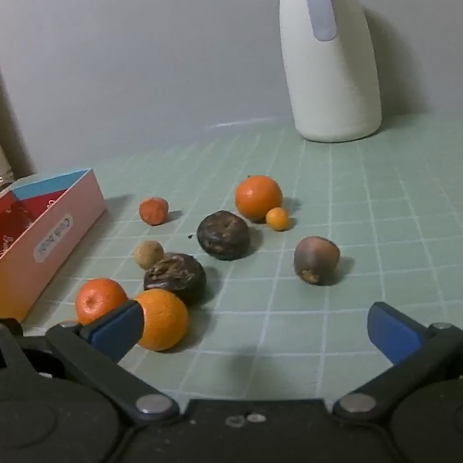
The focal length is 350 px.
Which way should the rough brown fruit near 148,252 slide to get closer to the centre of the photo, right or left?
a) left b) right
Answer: b
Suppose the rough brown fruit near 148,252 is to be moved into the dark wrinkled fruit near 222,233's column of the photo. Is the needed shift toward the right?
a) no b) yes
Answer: b
